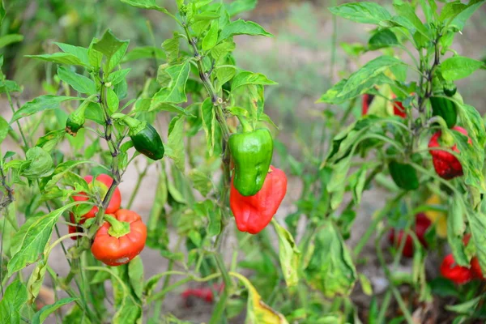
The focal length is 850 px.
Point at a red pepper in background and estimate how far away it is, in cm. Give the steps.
Position in the image: (258, 202)
Edge pixels: (236, 226), (284, 173)
Size in pixels = sqrt((284 - 236)**2 + (226 - 173)**2) = 72 px
Real size ~ 8.9 cm
Depth = focal length * real size / size in pixels = 850 * 8.9 / 72 = 105.1 cm
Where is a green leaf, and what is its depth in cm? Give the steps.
Position in the image: (330, 263)
Edge pixels: (324, 220), (335, 296)
Size in pixels = sqrt((335 - 324)**2 + (296 - 220)**2) = 77 px
Real size ~ 11.2 cm
Depth = focal length * real size / size in pixels = 850 * 11.2 / 77 = 123.6 cm
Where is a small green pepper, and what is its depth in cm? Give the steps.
Position in the image: (250, 159)
Edge pixels: (248, 195), (253, 130)
Size in pixels = sqrt((253 - 248)**2 + (195 - 130)**2) = 65 px
Real size ~ 7.5 cm
Depth = focal length * real size / size in pixels = 850 * 7.5 / 65 = 98.1 cm
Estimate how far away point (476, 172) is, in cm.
108.0
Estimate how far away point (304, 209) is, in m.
1.36
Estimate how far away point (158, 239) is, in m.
1.27
